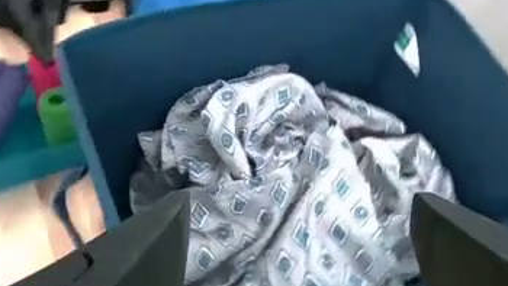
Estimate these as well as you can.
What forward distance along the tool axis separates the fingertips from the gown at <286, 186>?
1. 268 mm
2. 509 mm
1
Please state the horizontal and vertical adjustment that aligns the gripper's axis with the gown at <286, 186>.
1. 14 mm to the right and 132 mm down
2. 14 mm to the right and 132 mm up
1
